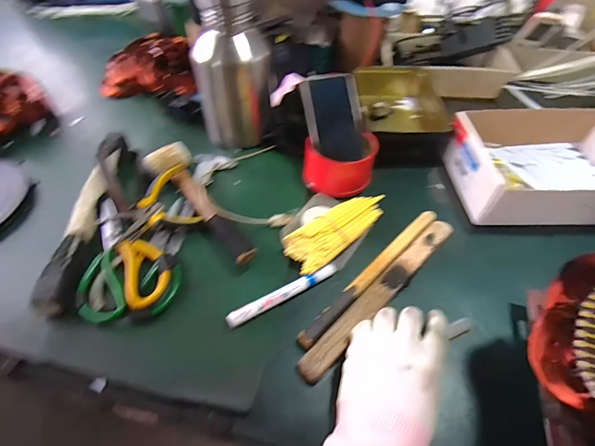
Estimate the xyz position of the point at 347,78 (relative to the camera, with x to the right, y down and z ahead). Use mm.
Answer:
(79, -229, 530)

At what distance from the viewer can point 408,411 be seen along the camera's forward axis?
11.20 inches

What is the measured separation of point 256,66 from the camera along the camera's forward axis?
1.735ft

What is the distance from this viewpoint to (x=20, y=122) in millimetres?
660

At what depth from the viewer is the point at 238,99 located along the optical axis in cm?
54.4

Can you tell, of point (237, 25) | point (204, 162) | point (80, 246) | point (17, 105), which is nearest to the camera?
point (80, 246)

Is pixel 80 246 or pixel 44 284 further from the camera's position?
pixel 80 246

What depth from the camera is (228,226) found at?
1.471 ft

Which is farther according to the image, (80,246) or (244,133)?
(244,133)

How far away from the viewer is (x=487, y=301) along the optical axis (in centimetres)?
42.1

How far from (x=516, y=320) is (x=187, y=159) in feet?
1.686

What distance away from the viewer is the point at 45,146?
0.630m

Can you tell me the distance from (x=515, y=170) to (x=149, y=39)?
0.817 metres

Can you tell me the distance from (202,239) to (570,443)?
0.440 m

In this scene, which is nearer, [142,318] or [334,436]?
[334,436]

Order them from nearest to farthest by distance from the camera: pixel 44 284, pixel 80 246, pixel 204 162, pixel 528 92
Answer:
pixel 44 284
pixel 80 246
pixel 204 162
pixel 528 92

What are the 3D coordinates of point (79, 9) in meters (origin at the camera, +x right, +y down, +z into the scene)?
(-0.715, -0.702, 1.071)

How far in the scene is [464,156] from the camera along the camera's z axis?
51.3 cm

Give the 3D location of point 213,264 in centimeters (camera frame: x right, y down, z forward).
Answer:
(-11.1, 5.6, 43.9)

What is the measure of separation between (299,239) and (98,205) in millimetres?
299

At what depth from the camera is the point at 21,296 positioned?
436 mm

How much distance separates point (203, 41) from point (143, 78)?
0.851 ft

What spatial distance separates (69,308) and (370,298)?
356 millimetres
